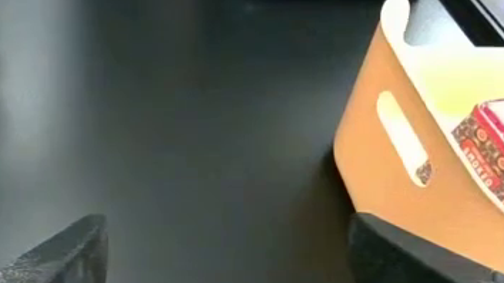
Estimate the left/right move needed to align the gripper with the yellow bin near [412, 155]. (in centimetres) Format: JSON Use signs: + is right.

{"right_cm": 11.3}

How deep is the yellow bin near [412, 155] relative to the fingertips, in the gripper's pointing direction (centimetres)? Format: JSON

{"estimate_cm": 15.0}

